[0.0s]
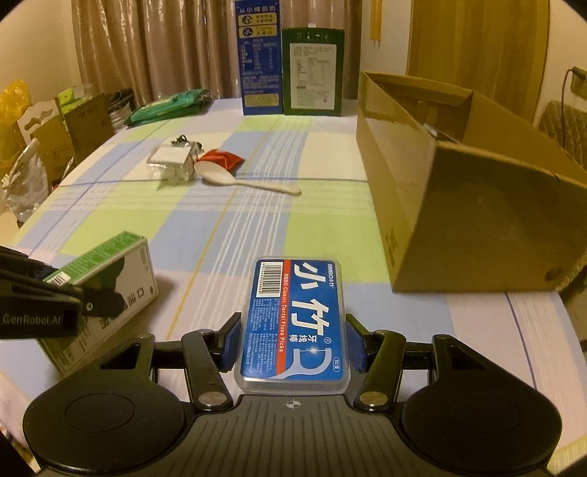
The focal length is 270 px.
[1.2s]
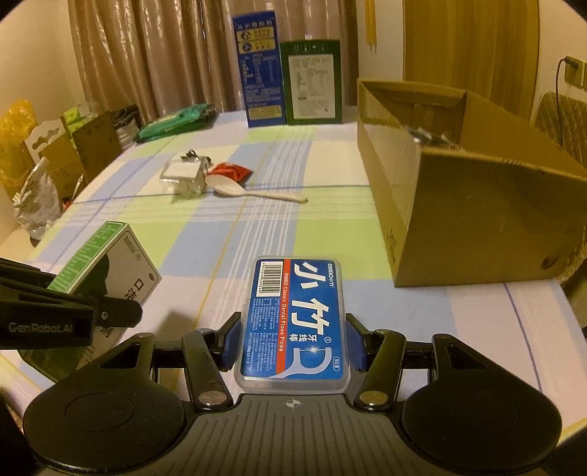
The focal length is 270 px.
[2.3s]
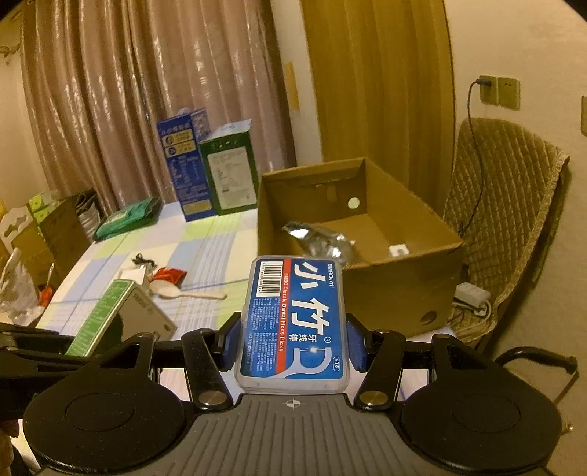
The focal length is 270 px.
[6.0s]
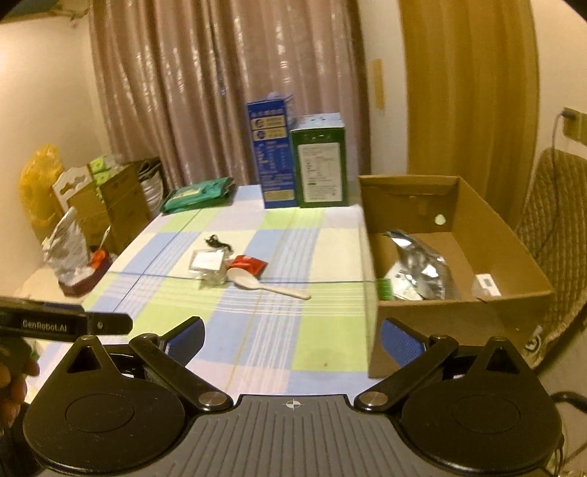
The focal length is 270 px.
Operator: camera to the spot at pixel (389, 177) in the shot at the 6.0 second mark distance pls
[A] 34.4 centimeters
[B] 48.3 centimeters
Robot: [B] 48.3 centimeters
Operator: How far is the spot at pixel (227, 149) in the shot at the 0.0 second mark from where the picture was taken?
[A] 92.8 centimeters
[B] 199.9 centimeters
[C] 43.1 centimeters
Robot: [C] 43.1 centimeters
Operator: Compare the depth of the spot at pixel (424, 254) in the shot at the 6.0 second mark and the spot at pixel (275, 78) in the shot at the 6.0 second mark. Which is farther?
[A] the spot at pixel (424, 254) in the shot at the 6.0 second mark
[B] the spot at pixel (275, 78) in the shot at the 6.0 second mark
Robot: [B] the spot at pixel (275, 78) in the shot at the 6.0 second mark
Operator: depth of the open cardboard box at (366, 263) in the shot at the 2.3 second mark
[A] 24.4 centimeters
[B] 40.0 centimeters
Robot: [A] 24.4 centimeters
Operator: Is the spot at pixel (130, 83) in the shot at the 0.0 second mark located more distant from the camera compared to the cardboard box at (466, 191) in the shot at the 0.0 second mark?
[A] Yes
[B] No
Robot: [A] Yes
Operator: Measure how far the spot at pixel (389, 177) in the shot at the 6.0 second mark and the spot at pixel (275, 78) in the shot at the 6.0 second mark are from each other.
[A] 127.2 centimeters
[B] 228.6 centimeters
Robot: [A] 127.2 centimeters
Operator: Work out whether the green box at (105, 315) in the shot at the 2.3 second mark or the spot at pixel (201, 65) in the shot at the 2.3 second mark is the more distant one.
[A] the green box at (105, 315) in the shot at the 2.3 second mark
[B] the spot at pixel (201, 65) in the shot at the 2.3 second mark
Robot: [B] the spot at pixel (201, 65) in the shot at the 2.3 second mark
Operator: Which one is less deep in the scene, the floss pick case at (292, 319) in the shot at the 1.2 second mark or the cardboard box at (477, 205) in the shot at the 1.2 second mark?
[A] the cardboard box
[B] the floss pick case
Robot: [B] the floss pick case
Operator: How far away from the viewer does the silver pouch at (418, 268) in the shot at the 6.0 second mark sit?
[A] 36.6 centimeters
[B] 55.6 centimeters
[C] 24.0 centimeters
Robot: [A] 36.6 centimeters
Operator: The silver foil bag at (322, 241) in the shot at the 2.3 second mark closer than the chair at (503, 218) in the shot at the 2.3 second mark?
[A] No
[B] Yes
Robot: [B] Yes
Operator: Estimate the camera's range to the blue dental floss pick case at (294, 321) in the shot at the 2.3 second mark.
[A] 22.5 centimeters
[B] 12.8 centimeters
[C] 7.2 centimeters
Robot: [B] 12.8 centimeters
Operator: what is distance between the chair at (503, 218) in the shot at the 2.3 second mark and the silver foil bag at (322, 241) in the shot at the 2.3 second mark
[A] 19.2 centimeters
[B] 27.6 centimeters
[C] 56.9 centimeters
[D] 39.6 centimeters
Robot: [C] 56.9 centimeters
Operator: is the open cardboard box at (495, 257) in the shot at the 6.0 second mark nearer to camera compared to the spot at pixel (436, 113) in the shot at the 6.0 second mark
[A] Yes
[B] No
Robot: [A] Yes
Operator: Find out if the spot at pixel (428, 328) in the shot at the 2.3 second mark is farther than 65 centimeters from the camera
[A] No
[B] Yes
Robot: [A] No
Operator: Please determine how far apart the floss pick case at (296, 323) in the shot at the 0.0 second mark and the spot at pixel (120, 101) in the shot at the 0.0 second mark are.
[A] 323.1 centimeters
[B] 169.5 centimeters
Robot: [B] 169.5 centimeters
